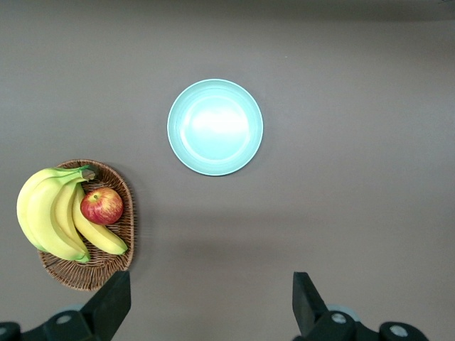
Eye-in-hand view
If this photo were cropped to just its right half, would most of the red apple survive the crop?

no

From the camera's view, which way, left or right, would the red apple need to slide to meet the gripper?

right

